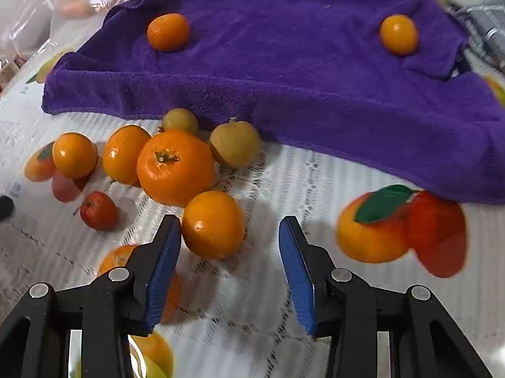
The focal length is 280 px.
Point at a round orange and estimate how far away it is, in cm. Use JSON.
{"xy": [213, 220], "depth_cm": 10.8}
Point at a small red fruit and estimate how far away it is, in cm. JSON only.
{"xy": [99, 212], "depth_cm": 14.0}
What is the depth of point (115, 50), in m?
0.243
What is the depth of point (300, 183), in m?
0.148
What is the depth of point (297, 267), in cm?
8.1
